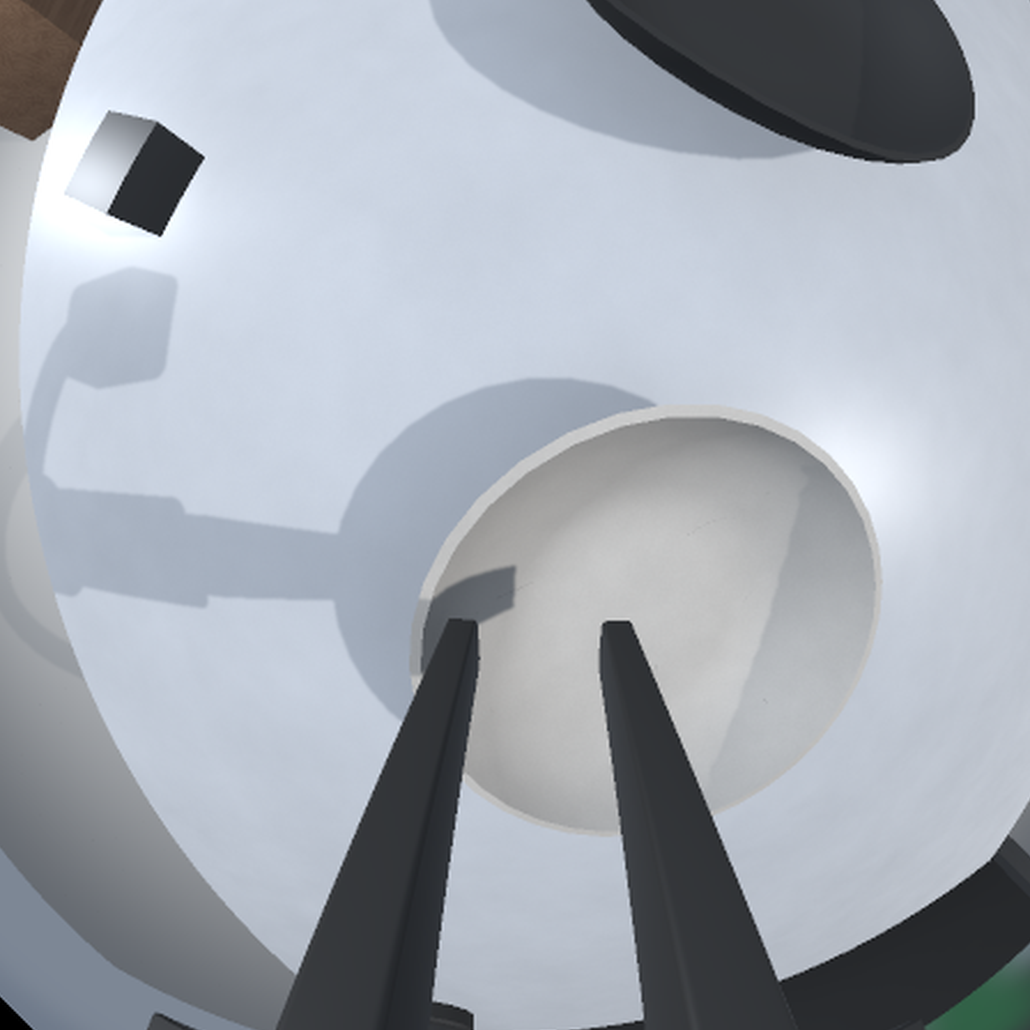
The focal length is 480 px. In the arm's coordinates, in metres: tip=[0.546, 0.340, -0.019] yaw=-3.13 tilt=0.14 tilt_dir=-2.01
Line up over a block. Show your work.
Block: at (134, 171)
Spot straight below the gripper: (533, 593)
Offset right in the picture ≈ -0.132 m
Offset up in the picture ≈ 0.139 m
Picture right, in the arm's axes = (cos(yaw), sin(yaw)) = (cos(-3.13), sin(-3.13)) = (-1.000, -0.012)
Picture up, in the arm's axes = (-sin(yaw), cos(yaw)) = (0.012, -1.000)
Move = offset right · picture right + offset up · picture up = -0.132 · (-1.000, -0.012) + 0.139 · (0.012, -1.000) = (0.134, -0.137) m
New position = tip + move = (0.546, 0.340) + (0.134, -0.137) = (0.680, 0.203) m
Distance to move = √(0.134² + (-0.137)²) = 0.192 m
Lined up before the move (within 0.02 m)? 0.192 ≥ 0.02, so no
